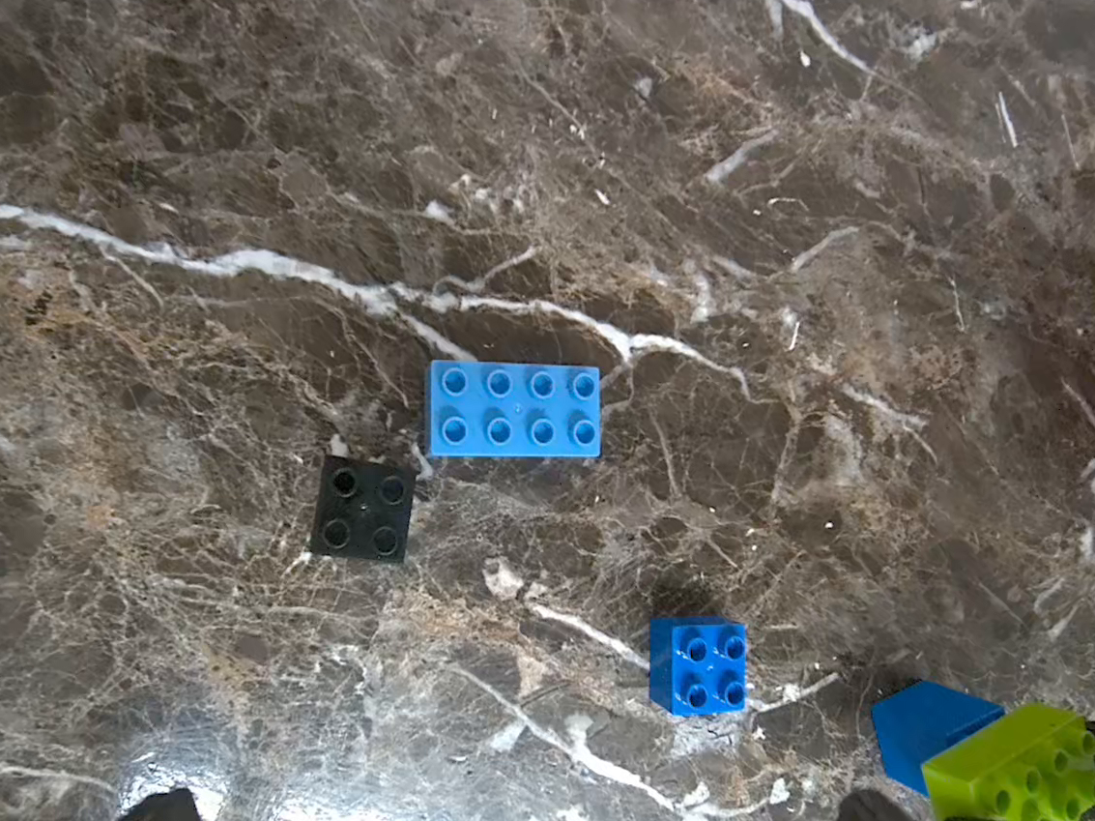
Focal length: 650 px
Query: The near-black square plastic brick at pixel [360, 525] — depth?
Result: 22.0 cm
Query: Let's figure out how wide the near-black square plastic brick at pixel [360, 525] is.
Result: 3.1 cm
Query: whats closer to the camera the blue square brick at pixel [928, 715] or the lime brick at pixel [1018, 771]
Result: the lime brick
